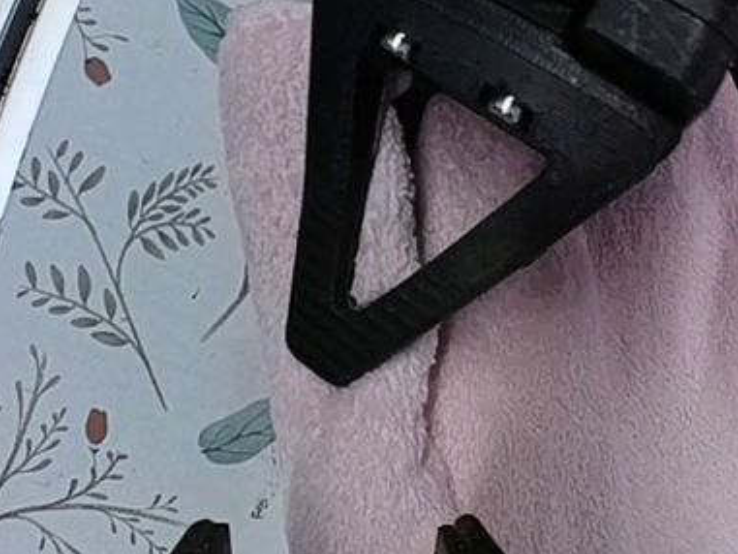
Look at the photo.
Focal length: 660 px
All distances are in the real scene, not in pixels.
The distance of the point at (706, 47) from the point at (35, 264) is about 0.14 metres.
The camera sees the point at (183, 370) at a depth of 0.15 metres.
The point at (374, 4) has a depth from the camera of 0.10 metres.
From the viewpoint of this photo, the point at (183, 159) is 0.15 metres away.
